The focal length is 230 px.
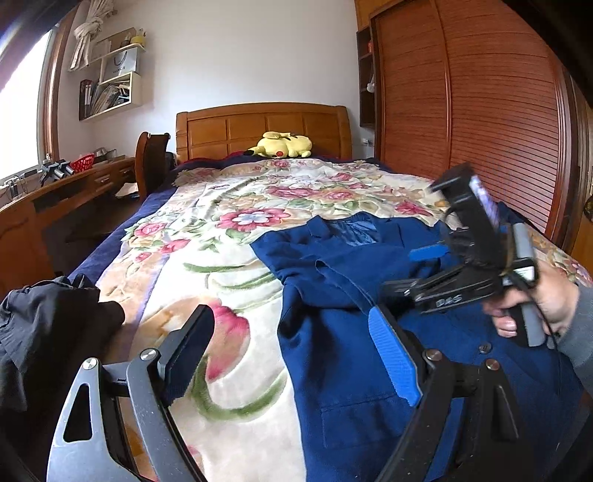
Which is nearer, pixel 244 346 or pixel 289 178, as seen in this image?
pixel 244 346

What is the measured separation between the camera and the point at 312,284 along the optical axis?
315mm

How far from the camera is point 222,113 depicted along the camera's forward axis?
150.5 cm

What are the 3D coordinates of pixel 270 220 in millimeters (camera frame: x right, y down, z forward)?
(-54, -78, 615)

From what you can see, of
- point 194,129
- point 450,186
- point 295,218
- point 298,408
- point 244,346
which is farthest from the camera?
point 194,129

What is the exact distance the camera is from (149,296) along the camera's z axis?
0.332 m

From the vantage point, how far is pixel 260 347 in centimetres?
25.3

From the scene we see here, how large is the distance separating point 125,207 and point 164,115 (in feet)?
3.101

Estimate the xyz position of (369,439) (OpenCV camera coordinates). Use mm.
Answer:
(64, 155, 130)

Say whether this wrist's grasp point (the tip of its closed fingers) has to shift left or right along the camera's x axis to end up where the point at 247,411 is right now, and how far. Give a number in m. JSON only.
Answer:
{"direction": "left", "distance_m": 0.041}

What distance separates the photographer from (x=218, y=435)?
0.490 feet

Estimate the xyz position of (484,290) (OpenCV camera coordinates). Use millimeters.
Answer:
(167, 35, 142)

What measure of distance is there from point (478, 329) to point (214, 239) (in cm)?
54.7

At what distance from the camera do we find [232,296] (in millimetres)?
339

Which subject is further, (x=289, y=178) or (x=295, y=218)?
(x=289, y=178)

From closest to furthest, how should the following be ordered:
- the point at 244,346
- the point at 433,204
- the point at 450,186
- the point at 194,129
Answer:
the point at 450,186 < the point at 244,346 < the point at 433,204 < the point at 194,129

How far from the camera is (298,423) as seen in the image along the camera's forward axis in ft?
0.544

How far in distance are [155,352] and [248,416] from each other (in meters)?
0.156

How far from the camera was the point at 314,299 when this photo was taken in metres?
0.293

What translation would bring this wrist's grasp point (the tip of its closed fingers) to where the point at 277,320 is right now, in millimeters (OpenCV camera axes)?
(-18, 58, 163)

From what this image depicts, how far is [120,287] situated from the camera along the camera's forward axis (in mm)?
345

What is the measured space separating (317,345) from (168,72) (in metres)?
2.134

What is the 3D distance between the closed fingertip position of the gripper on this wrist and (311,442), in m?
0.120

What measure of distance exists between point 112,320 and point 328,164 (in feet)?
5.043

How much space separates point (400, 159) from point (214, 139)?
1383 mm

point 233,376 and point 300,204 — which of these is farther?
point 300,204

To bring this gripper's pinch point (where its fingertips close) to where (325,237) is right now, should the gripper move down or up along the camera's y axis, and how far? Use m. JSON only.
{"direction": "up", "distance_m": 0.061}
